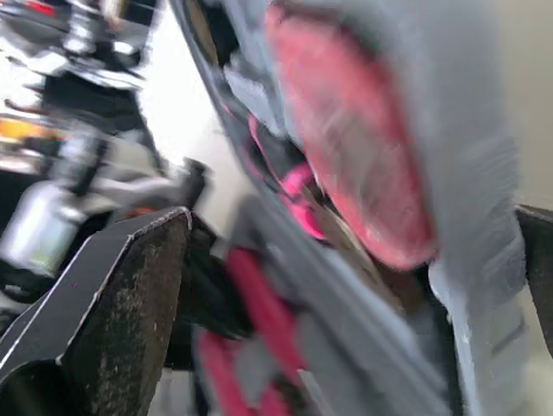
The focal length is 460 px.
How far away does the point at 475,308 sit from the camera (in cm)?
8.6

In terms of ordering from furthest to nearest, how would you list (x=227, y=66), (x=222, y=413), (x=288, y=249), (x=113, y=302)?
(x=222, y=413)
(x=288, y=249)
(x=227, y=66)
(x=113, y=302)

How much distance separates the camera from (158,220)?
0.279ft

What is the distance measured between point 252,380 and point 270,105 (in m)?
0.144

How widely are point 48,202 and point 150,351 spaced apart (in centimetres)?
19.9

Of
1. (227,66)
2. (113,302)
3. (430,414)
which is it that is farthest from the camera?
(227,66)

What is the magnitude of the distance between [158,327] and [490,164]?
6.3 centimetres

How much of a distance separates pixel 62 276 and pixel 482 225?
68mm

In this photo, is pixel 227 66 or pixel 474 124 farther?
pixel 227 66

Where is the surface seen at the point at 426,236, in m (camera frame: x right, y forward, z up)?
(0.025, 0.076, -0.005)

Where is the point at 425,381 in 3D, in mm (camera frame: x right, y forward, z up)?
(44, 133, -51)

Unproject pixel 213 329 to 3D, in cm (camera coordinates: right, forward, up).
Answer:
(-3.4, 25.4, -6.6)

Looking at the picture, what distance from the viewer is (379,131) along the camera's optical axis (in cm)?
7.9

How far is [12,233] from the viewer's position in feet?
0.827

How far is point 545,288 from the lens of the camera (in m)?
0.081

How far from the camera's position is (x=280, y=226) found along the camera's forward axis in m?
0.224

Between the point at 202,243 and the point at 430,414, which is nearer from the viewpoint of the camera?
the point at 430,414

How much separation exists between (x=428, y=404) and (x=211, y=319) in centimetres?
14.3

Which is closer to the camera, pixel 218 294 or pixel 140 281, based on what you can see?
pixel 140 281

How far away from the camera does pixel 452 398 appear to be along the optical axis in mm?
121

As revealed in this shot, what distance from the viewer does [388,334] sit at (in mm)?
150

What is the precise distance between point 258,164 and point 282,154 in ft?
0.110

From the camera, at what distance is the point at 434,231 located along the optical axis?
0.248ft
